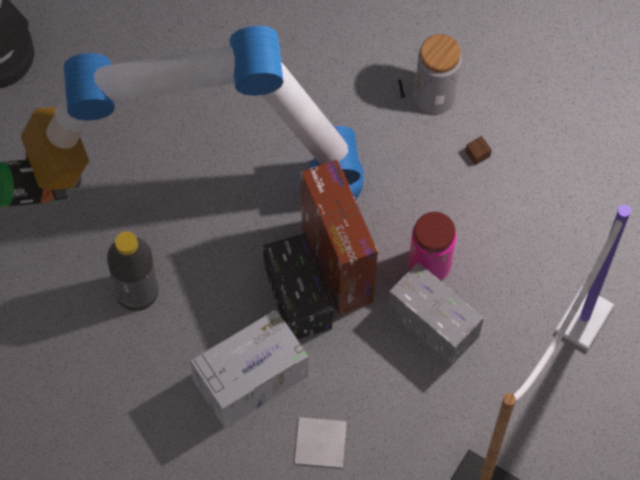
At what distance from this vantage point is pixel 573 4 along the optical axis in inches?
120.97

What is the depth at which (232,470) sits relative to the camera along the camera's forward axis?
2780mm

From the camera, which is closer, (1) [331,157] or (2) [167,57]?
(2) [167,57]

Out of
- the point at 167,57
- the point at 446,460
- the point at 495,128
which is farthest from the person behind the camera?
the point at 495,128

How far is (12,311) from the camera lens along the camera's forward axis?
287.0cm

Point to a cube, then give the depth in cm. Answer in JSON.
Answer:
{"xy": [478, 150], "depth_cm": 294.4}

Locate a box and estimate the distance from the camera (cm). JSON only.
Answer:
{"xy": [298, 286], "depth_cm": 280.5}

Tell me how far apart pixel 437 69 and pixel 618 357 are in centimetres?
49.1

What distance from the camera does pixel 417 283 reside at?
280.4cm

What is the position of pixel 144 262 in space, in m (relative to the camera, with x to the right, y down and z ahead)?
(-0.244, 0.031, 2.748)

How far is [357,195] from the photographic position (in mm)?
2930

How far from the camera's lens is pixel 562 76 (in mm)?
3024

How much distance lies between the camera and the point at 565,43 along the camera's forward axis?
3.046 metres

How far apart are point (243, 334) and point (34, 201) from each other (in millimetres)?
352

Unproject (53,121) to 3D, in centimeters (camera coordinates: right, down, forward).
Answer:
(-36.4, -16.2, 270.0)

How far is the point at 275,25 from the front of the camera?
3055 mm

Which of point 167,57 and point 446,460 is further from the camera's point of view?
point 446,460

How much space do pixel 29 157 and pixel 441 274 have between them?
613 mm

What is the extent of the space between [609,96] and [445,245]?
42.1 centimetres
